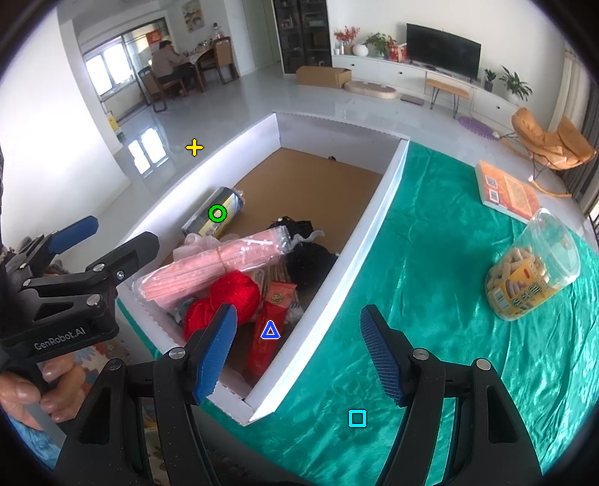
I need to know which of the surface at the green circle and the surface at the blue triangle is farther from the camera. The surface at the green circle is the more distant one.
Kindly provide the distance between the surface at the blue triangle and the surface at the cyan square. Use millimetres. Straight line: 153 mm.
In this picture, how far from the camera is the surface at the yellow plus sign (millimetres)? Its depth is about 1768 mm.
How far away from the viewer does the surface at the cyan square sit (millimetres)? Somewhere near 210 mm.
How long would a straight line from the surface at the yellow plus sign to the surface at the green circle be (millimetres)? They're about 1807 mm apart.
